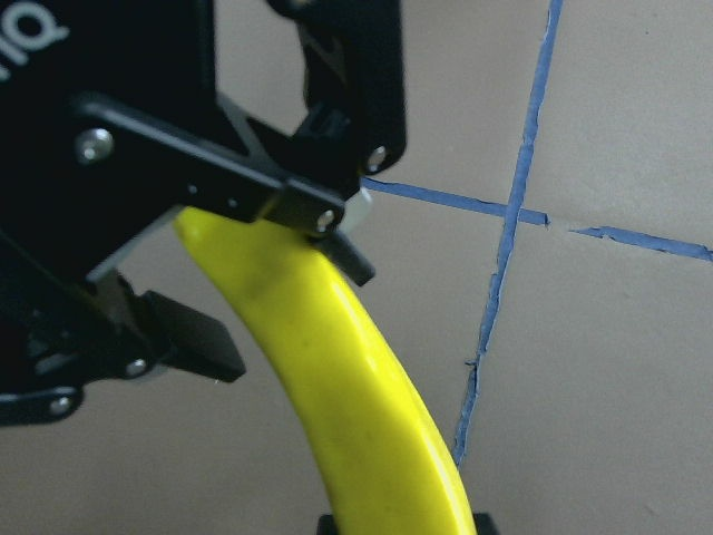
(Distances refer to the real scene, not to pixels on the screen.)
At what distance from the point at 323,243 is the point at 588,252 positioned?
25.8 cm

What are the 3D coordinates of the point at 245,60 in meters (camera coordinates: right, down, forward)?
(-0.096, -0.176, 0.442)

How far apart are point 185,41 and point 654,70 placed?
16.47 inches

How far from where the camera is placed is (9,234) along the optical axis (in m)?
0.081

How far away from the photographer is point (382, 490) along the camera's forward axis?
0.124 m

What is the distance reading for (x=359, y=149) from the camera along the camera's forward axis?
0.387ft

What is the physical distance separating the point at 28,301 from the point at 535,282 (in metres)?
0.304

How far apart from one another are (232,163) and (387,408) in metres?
0.070

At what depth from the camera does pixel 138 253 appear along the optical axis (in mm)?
380

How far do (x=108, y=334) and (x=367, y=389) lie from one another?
0.061 meters

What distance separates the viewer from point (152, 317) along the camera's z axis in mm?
125

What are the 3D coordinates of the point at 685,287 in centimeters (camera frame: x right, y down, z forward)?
(20.8, 1.4, 32.6)

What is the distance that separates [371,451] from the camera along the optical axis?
126 millimetres

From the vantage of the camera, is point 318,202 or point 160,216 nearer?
point 160,216

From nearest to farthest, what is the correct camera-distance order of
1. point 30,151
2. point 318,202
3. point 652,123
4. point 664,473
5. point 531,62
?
point 30,151
point 318,202
point 664,473
point 652,123
point 531,62

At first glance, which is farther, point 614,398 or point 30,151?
point 614,398

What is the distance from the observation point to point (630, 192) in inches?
14.00

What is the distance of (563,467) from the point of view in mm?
294

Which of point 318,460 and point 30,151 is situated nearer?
point 30,151

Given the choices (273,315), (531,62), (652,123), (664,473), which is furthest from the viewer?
(531,62)

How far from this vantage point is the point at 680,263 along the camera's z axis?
0.332 metres

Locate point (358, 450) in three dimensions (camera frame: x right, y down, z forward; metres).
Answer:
(0.000, 0.046, 0.127)

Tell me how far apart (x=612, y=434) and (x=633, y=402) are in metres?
0.023
